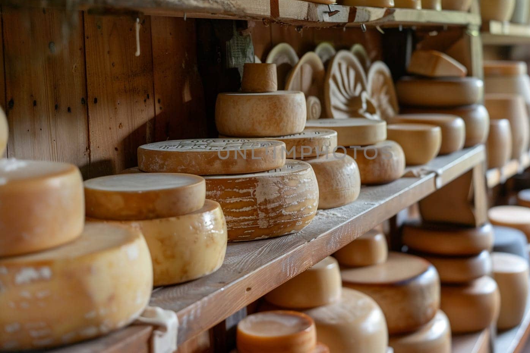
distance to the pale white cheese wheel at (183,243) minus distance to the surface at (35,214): 0.6 ft.
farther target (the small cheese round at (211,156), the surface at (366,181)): The surface at (366,181).
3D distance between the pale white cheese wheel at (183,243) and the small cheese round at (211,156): 0.7 ft.
